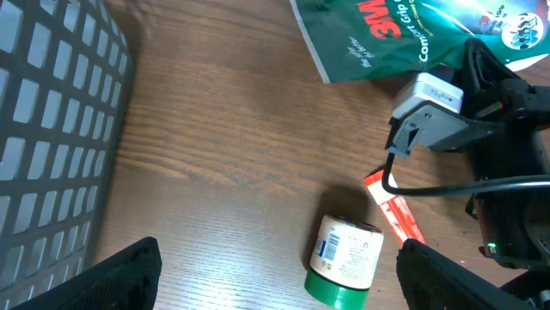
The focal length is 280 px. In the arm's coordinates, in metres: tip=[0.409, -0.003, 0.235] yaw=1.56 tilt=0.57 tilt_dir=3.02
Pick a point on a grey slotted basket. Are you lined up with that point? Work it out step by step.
Grey slotted basket: pixel (67, 65)
Where the gripper would land: (262, 205)
Gap right in the image ≈ -0.146 m
Gap up in the image ≈ 0.109 m
Image right, in the arm's axes = (cos(yaw), sin(yaw)) = (cos(1.56), sin(1.56)) = (0.011, 1.000)
Image up, in the arm's axes = (-sin(yaw), cos(yaw)) = (-1.000, 0.011)
Move = gap right × image right + gap up × image up = -0.146 × (0.011, 1.000) + 0.109 × (-1.000, 0.011) = (-0.111, -0.145) m
Goal = tip + move = (0.409, -0.003) + (-0.111, -0.145) = (0.298, -0.148) m
Distance to move = √((-0.111)² + (-0.145)²) = 0.183 m
Lined up (within 0.02 m)? 0.183 ≥ 0.02, so no
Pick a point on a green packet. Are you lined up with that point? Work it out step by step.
Green packet: pixel (424, 33)
Where the gripper would land: (262, 205)
Gap right in the image ≈ 0.149 m
Gap up in the image ≈ 0.168 m
Image right, in the arm's axes = (cos(yaw), sin(yaw)) = (cos(1.56), sin(1.56)) = (0.011, 1.000)
Image up, in the arm's axes = (-sin(yaw), cos(yaw)) = (-1.000, 0.011)
Move = gap right × image right + gap up × image up = 0.149 × (0.011, 1.000) + 0.168 × (-1.000, 0.011) = (-0.166, 0.151) m
Goal = tip + move = (0.409, -0.003) + (-0.166, 0.151) = (0.243, 0.148) m
Distance to move = √((-0.166)² + 0.151²) = 0.224 m
Lined up (within 0.02 m)? 0.224 ≥ 0.02, so no
